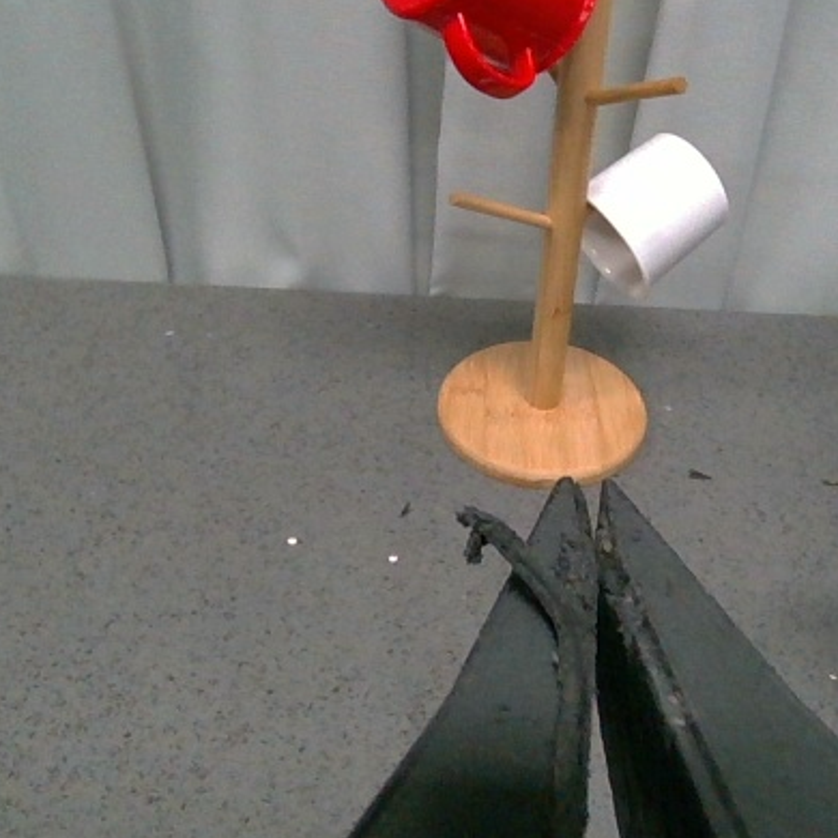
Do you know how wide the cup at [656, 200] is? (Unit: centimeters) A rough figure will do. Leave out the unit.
9
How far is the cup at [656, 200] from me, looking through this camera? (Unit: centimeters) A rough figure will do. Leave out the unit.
46
